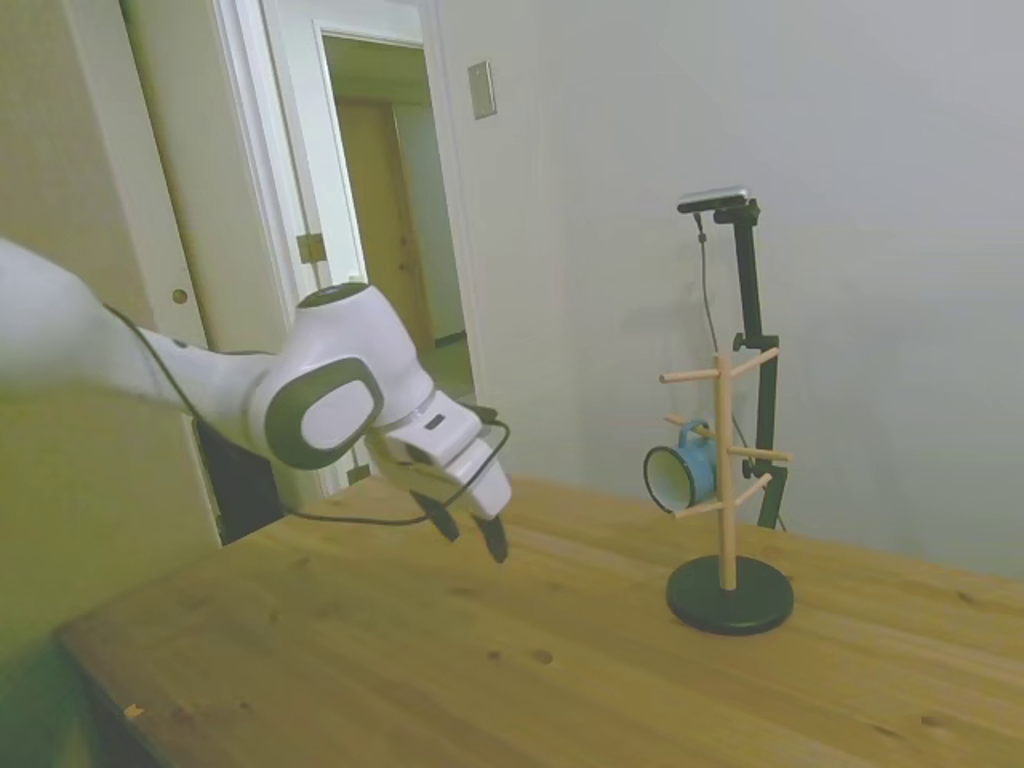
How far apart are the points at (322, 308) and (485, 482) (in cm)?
22.4
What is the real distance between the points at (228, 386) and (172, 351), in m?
0.057
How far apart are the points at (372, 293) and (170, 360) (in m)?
0.186
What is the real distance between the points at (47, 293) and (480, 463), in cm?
36.5
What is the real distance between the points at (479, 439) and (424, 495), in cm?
15.5
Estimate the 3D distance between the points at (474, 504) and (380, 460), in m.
0.163
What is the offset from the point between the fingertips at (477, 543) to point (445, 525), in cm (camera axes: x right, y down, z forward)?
-4.0, -1.8, 1.4
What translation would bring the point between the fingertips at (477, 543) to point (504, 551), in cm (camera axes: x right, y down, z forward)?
3.3, 0.0, -3.6
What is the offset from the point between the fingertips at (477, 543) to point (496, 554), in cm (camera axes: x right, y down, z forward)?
2.4, 0.1, -4.6
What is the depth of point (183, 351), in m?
0.569
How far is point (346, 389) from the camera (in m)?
0.545
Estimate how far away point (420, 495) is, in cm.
74.7
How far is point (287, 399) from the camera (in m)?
0.524
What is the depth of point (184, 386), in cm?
57.2
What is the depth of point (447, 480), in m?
0.644
